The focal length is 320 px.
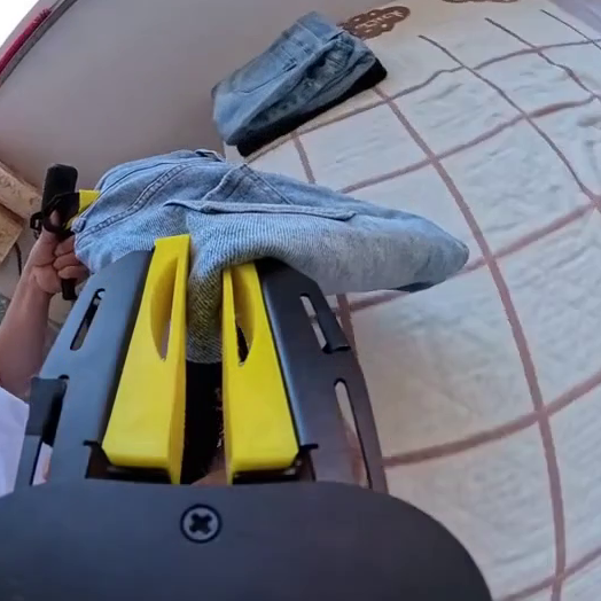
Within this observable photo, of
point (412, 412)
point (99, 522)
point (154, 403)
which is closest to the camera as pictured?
point (99, 522)

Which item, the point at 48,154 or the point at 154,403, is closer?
the point at 154,403

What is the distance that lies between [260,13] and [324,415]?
105.2 cm

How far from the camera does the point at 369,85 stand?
0.524m

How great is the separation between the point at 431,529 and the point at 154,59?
3.589ft

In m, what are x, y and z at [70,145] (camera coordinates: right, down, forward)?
(-0.753, -0.540, 0.813)

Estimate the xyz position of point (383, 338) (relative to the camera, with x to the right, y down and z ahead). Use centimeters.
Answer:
(8.6, 3.9, 33.0)

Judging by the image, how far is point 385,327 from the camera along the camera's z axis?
333 millimetres

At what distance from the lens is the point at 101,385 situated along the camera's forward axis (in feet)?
0.206

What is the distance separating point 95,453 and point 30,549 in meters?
0.025

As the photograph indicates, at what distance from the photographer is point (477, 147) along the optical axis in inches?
15.16

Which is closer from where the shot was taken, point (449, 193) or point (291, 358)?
point (291, 358)

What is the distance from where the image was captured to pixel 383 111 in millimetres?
475

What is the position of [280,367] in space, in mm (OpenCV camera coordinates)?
(-5, 17, 80)

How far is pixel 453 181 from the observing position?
14.89 inches

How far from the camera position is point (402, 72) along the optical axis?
0.506 metres

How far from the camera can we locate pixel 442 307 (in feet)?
1.061

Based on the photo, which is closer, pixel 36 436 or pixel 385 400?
pixel 36 436

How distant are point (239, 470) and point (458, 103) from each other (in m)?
0.564

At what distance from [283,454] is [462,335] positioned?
290 millimetres

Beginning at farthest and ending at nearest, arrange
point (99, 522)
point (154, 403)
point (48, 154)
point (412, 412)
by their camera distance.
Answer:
1. point (48, 154)
2. point (412, 412)
3. point (154, 403)
4. point (99, 522)

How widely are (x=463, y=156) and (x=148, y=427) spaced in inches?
18.43

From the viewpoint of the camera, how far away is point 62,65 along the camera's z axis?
0.618 metres
